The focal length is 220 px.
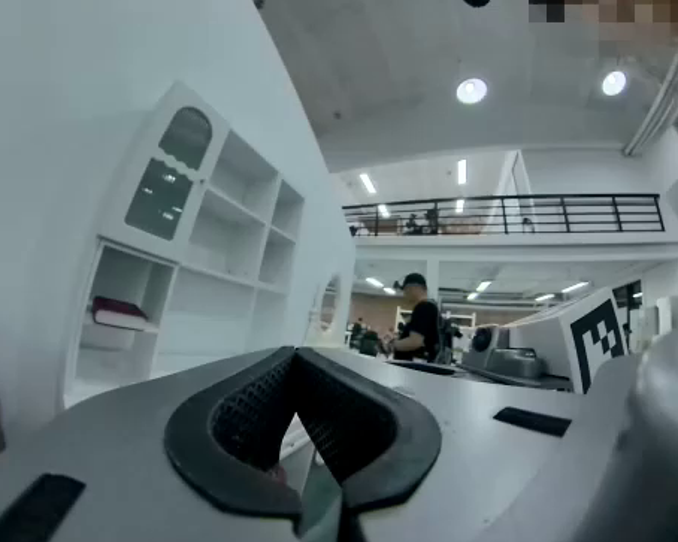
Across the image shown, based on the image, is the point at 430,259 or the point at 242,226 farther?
the point at 430,259

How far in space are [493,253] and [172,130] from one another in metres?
4.712

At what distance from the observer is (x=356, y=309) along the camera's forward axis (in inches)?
268.49

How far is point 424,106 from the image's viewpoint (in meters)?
4.197

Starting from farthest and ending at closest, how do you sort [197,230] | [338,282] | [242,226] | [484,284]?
[484,284] → [338,282] → [242,226] → [197,230]

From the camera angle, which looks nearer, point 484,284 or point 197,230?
point 197,230

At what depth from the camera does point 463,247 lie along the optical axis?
13.185 feet

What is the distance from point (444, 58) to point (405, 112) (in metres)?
1.478

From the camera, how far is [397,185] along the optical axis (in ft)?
17.780

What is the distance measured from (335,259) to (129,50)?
229.6 cm

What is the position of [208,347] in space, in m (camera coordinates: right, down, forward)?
(-0.681, 0.436, 1.074)

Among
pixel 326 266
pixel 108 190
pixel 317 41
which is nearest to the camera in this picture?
pixel 108 190

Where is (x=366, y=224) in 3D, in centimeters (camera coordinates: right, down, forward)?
(62.2, -100.2, 494.2)

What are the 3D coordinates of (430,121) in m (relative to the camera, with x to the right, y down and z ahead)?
(2.186, -3.193, 4.350)

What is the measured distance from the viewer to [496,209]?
4.297 meters

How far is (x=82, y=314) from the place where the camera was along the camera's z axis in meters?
0.386

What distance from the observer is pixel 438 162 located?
4794 millimetres

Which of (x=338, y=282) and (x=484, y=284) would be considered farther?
(x=484, y=284)

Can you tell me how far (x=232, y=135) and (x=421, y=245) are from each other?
13.039 ft

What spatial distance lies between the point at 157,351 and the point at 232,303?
60.0cm

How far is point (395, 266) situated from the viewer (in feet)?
15.640

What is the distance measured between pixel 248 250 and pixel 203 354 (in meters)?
0.623

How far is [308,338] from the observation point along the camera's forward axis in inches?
78.02
